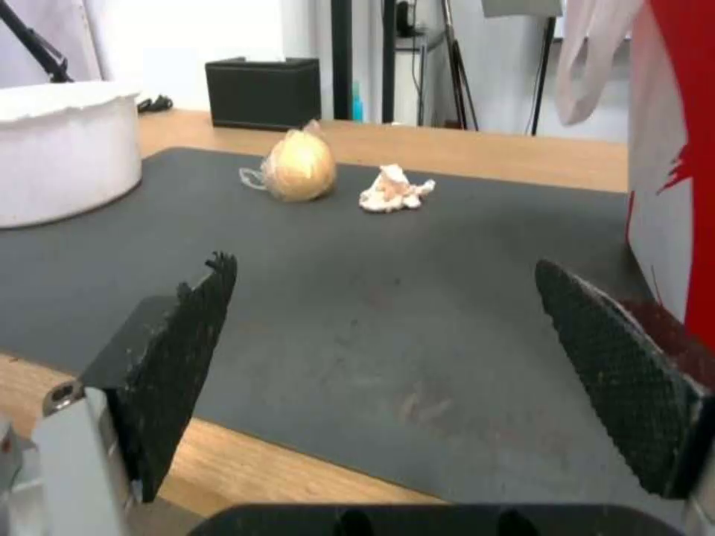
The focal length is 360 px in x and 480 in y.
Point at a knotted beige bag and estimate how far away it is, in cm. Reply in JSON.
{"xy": [299, 166], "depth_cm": 43.9}
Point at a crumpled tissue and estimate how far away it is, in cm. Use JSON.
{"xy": [395, 188], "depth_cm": 42.9}
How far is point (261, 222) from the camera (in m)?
0.412
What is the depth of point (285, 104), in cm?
70.7
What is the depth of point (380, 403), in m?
0.224
